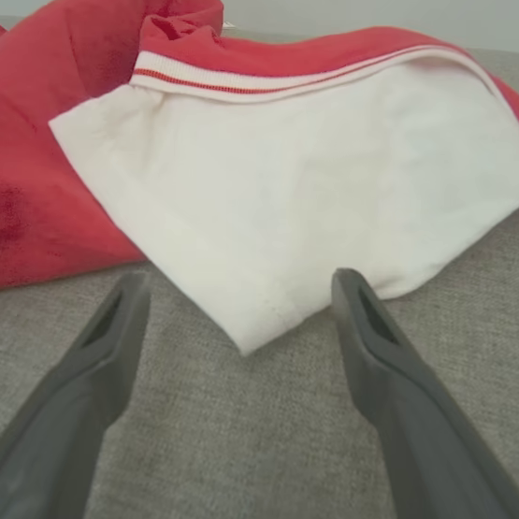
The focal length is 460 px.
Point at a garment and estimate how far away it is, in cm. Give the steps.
Location: (282, 163)
Edge pixels: (145, 253), (444, 44)
Size in the image = sqrt((444 - 145)**2 + (253 - 44)**2) = 365 px
True size ~ 12.0 cm
Depth = focal length * true size / size in the image = 460 * 12.0 / 365 = 15.1 cm
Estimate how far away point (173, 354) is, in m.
0.133
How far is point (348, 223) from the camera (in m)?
0.145
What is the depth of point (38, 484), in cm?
6.2
